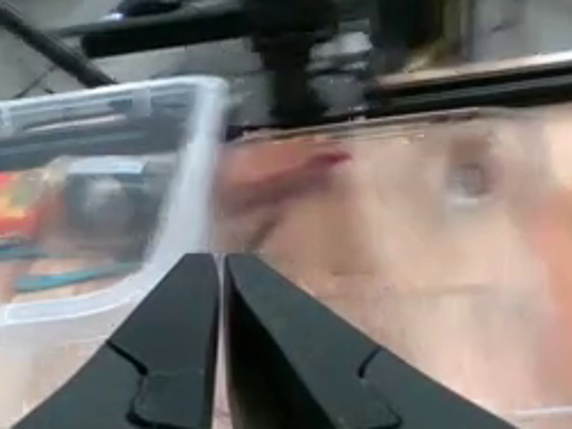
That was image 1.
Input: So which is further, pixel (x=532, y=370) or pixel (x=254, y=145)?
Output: Pixel (x=254, y=145).
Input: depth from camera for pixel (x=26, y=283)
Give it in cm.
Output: 53.2 centimetres.
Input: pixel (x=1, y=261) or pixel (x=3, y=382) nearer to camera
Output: Pixel (x=3, y=382).
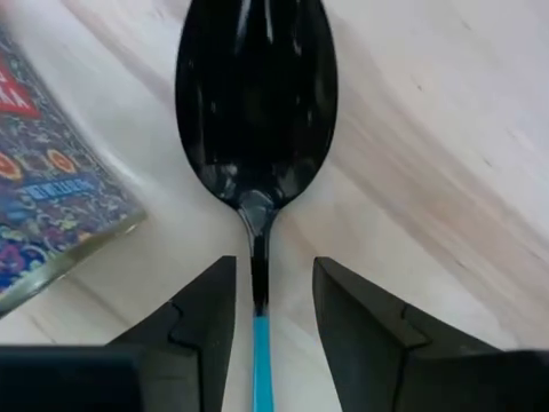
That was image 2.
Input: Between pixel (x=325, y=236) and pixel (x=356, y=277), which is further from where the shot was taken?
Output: Pixel (x=325, y=236).
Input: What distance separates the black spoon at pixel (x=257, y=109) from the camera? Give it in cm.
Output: 10.3 centimetres.
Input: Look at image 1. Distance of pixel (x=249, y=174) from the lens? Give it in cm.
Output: 66.8 centimetres.
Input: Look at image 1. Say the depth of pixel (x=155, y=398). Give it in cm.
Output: 6.4 centimetres.
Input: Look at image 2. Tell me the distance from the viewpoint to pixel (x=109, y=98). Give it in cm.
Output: 10.7 centimetres.
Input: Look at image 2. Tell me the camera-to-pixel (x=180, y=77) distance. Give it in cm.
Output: 10.0 centimetres.
